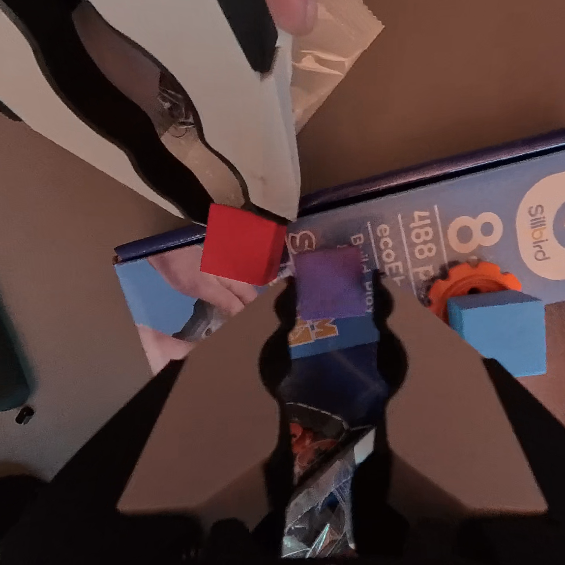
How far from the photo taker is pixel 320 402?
17.6 centimetres

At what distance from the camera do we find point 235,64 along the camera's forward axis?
9.1cm

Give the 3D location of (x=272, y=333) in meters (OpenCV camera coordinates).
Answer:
(-0.002, 0.014, 0.102)

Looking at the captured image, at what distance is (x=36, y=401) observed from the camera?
10.80 inches

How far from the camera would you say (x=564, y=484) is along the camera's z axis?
0.057 metres

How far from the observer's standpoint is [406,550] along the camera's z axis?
51mm

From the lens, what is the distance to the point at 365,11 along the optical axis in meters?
0.200

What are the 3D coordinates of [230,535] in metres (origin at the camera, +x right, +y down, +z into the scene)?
(-0.007, 0.038, 0.056)

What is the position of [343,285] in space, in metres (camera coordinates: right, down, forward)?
(0.023, 0.002, 0.141)

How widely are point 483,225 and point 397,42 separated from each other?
0.109 m

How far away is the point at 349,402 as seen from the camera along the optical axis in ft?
0.570

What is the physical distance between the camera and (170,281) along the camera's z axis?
7.17 inches

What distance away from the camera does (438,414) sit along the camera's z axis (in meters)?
0.074
